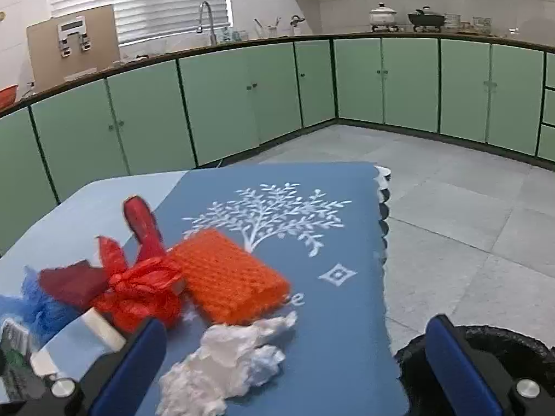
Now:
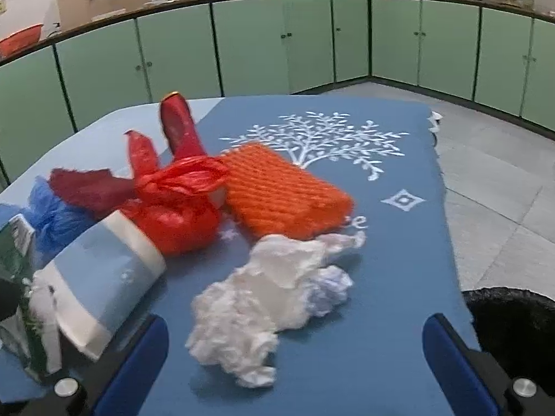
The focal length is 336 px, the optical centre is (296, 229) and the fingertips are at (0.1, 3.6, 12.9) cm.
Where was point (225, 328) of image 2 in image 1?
[183, 400]
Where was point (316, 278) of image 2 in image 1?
[252, 357]
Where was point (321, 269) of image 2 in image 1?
[257, 349]
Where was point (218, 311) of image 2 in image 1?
[177, 388]
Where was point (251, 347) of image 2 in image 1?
[203, 413]
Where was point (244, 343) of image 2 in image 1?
[198, 410]
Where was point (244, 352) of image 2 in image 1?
out of view
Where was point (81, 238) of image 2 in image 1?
[66, 329]
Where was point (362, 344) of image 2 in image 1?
[294, 406]
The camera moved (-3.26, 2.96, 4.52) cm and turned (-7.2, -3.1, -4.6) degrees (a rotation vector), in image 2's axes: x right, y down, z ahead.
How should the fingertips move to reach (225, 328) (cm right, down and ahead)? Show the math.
Match in image 1: (183, 400)
Lens distortion: too large to triangulate
Estimated depth ≈ 13.5 cm
Right of the camera ≈ -3.0 cm
Down from the camera ≈ 4.2 cm
From the fingertips = (right, down, depth) − fingertips = (-3.0, 4.2, 13.5) − (0.1, 3.6, 12.9) = (-3.1, 0.6, 0.6) cm
Between the fingers? maybe
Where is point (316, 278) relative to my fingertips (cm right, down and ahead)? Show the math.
Match in image 1: (252, 357)
Lens distortion: too large to triangulate
Estimated depth ≈ 16.8 cm
Right of the camera = (x − centre x) × depth ÷ focal length = (316 − 296) × 16.8 ÷ 336 = 1.0 cm
Down from the camera = (y − centre y) × depth ÷ focal length = (278 − 229) × 16.8 ÷ 336 = 2.5 cm
From the fingertips = (right, down, depth) − fingertips = (1.0, 2.5, 16.8) − (0.1, 3.6, 12.9) = (0.9, -1.1, 3.9) cm
Between the fingers? no
